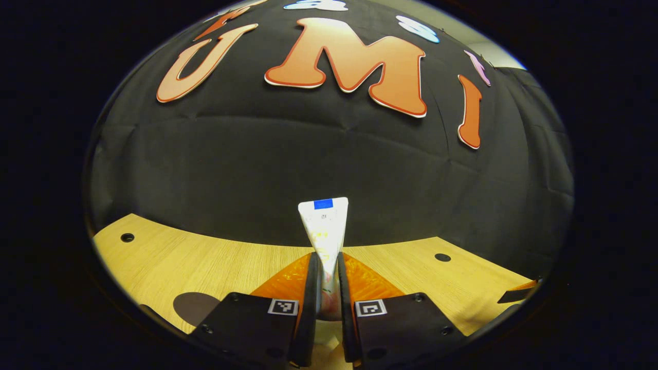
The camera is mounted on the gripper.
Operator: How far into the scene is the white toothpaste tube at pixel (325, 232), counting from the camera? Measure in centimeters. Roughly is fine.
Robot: 13
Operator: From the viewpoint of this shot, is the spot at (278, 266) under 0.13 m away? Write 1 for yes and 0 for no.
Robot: 0
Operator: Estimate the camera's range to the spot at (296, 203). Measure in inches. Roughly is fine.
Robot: 14
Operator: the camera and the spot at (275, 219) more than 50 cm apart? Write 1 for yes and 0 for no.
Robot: 0
